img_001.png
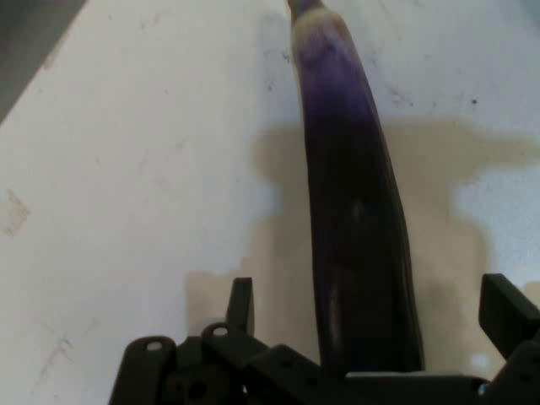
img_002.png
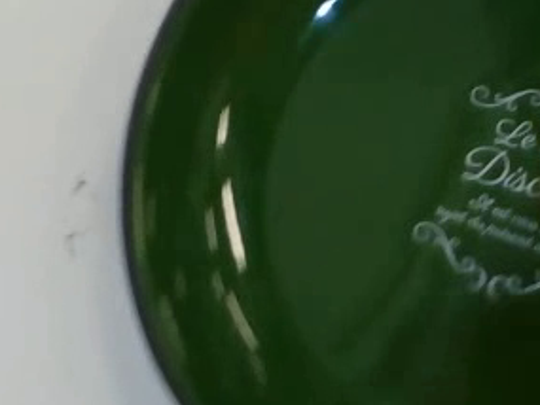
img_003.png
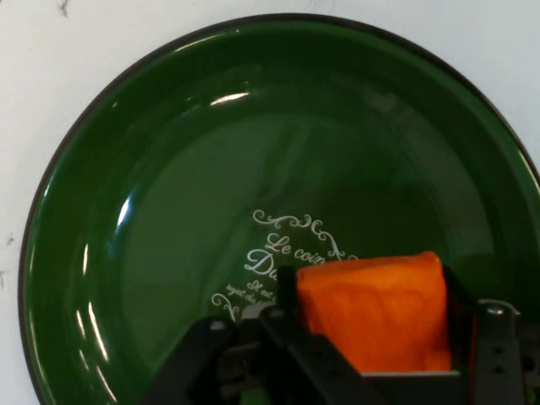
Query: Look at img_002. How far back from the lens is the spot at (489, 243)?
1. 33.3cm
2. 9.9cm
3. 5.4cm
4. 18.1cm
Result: 1
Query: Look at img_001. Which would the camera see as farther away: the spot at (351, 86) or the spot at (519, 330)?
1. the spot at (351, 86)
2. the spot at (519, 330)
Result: 1
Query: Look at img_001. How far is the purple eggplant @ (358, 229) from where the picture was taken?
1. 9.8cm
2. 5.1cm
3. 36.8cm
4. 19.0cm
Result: 4
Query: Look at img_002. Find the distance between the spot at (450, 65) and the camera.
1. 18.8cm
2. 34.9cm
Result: 2
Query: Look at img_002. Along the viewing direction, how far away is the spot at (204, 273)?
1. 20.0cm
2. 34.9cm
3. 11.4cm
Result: 2
